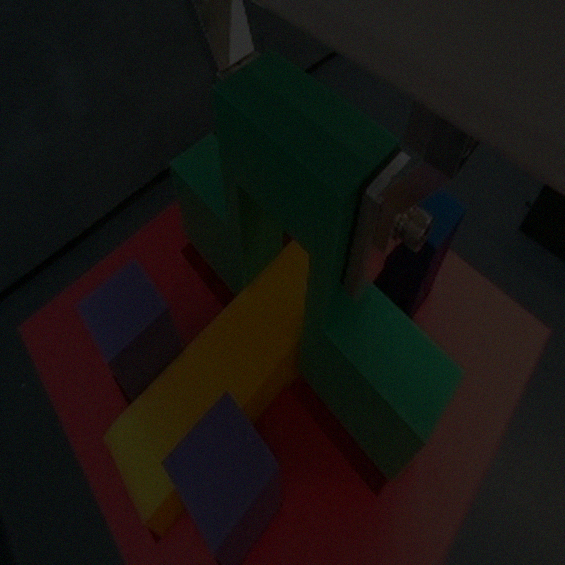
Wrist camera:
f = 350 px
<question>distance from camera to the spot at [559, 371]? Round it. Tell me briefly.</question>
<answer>Depth: 25 centimetres.</answer>
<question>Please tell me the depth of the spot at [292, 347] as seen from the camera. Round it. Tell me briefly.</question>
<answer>17 centimetres.</answer>
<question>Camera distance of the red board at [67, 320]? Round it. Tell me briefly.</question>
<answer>Close to 21 centimetres.</answer>
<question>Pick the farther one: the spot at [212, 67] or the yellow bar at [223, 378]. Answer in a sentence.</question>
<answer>The yellow bar at [223, 378] sits farther back.</answer>
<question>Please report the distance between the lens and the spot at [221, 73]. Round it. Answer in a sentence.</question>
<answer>I'd estimate 13 centimetres.</answer>
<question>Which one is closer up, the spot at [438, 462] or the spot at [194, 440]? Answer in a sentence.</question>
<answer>The spot at [194, 440] is closer to the camera.</answer>
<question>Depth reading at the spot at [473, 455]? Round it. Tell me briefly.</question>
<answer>Approximately 17 centimetres.</answer>
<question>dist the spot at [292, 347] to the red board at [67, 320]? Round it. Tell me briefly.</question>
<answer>approx 14 centimetres</answer>
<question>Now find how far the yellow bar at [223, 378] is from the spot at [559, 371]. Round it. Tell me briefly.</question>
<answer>Close to 25 centimetres.</answer>
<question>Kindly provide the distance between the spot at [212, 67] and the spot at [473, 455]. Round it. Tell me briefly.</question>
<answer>Just about 18 centimetres.</answer>
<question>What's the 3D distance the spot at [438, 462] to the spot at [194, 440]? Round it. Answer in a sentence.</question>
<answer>I get 12 centimetres.</answer>
